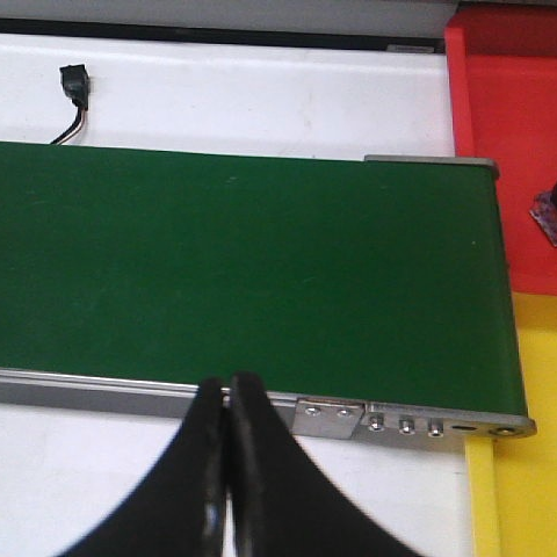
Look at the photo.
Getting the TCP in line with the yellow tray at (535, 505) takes 165 mm to the right and 163 mm down.
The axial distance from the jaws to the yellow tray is 152 mm.
